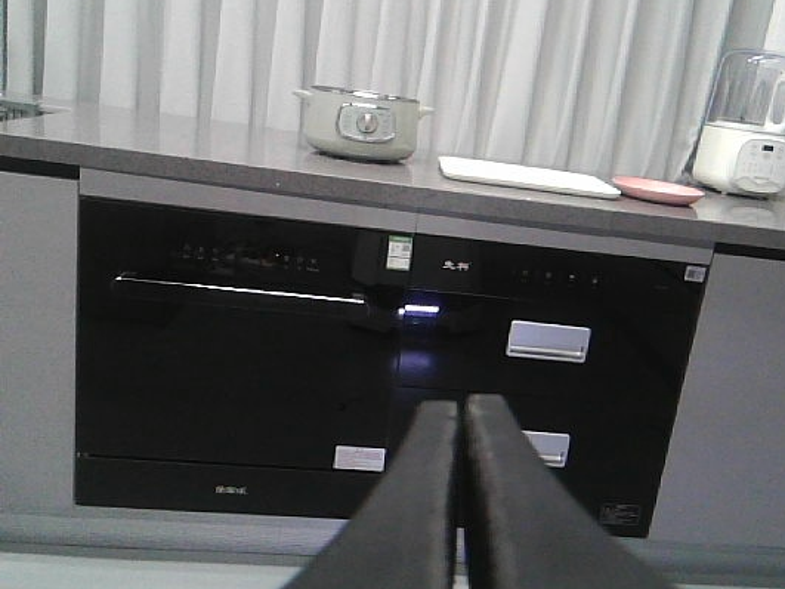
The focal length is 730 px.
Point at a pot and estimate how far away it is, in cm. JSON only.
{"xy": [365, 125], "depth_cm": 148.0}
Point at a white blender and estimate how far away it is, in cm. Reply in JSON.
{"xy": [744, 153], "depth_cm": 182.4}
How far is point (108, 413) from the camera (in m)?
1.388
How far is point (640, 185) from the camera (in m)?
1.645
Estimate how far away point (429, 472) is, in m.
0.091
